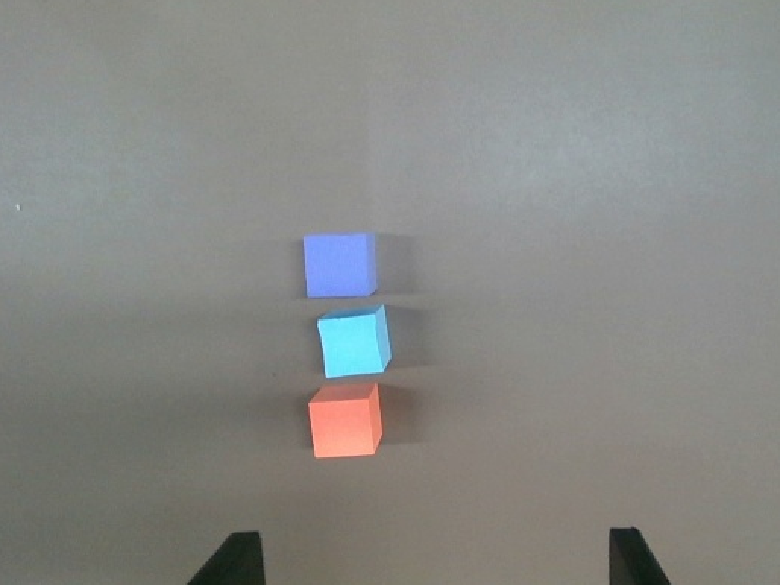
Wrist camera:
end effector tip to the orange block at column 345, row 411 distance: 17.6 inches.
the sky-blue block at column 355, row 339 L/R: Left.
the sky-blue block at column 355, row 339 distance along gripper axis: 16.3 inches.
